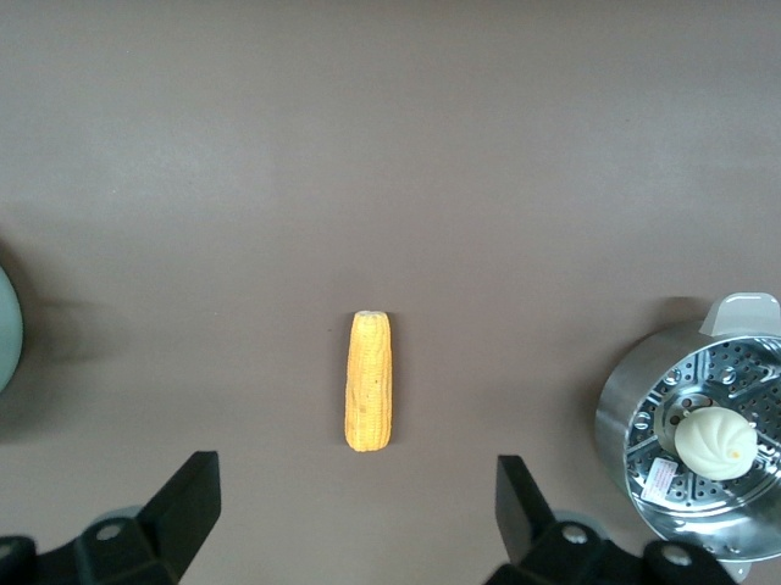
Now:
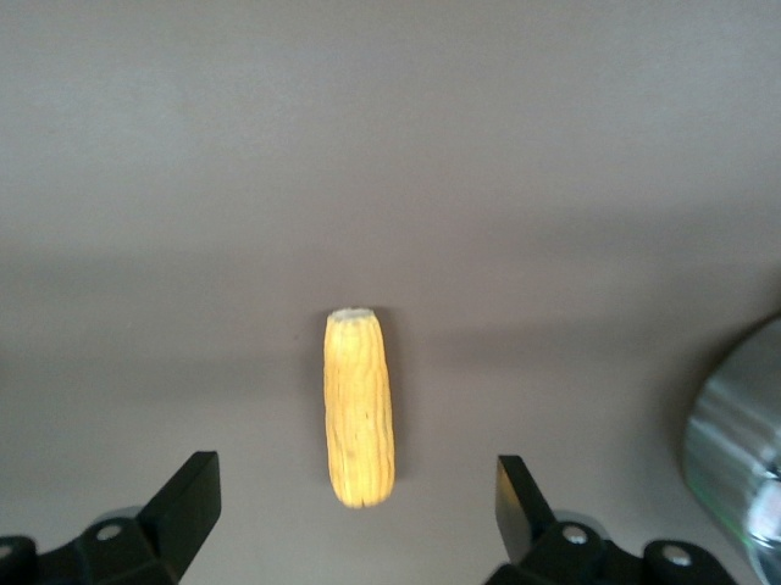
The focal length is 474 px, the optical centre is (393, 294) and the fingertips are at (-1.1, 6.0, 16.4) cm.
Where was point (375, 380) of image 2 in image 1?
[383, 357]
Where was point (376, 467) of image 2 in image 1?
[379, 420]
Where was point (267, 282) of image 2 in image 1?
[315, 290]
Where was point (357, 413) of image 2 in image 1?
[369, 378]
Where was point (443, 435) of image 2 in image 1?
[426, 408]
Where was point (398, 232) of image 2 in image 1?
[405, 262]
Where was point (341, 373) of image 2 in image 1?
[361, 350]
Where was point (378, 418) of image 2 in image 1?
[384, 384]
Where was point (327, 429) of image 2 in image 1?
[347, 392]
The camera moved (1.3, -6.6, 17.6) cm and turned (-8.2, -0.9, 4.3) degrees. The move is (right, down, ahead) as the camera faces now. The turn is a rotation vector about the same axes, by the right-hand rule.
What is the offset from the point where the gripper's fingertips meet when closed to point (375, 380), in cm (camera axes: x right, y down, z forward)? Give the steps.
In image 1: (383, 357)
Lens distortion: small
With the camera's turn undone = (383, 357) rotated by (8.2, 0.9, -4.3) degrees = (393, 289)
Disparity in y = 289 − 380 = -91 px
Pixels from centre = 289 − 294 = -5 px
Depth = (focal length × move down − pixels from centre × move ahead) ÷ disparity = (474 × (-6.6) − (-5) × 17.6) ÷ (-91) = (-3128.4 − (-88)) ÷ (-91) = -3040.4 ÷ (-91) = 33.4 cm
Right of the camera = (x − centre x) × depth ÷ focal length = (375 − 393) × 33.4 ÷ 474 = -1.3 cm
Down from the camera = (y − centre y) × depth ÷ focal length = (380 − 294) × 33.4 ÷ 474 = 6.1 cm
From the fingertips = (right, down, depth) − fingertips = (-1.3, 6.1, 33.4) − (-1.1, 6.0, 16.4) = (-0.2, 0.1, 17.0) cm
Between the fingers? no
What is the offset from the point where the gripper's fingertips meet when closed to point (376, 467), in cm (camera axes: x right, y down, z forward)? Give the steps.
In image 1: (379, 420)
Lens distortion: small
With the camera's turn undone = (379, 420) rotated by (8.2, 0.9, -4.3) degrees = (393, 350)
Disparity in y = 350 − 467 = -117 px
Pixels from centre = 350 − 294 = 56 px
Depth = (focal length × move down − pixels from centre × move ahead) ÷ disparity = (474 × (-6.6) − 56 × 17.6) ÷ (-117) = (-3128.4 − 985.6) ÷ (-117) = -4114 ÷ (-117) = 35.2 cm
Right of the camera = (x − centre x) × depth ÷ focal length = (376 − 393) × 35.2 ÷ 474 = -1.3 cm
Down from the camera = (y − centre y) × depth ÷ focal length = (467 − 294) × 35.2 ÷ 474 = 12.8 cm
From the fingertips = (right, down, depth) − fingertips = (-1.3, 12.8, 35.2) − (-1.1, 6.0, 16.4) = (-0.2, 6.8, 18.8) cm
Between the fingers? no
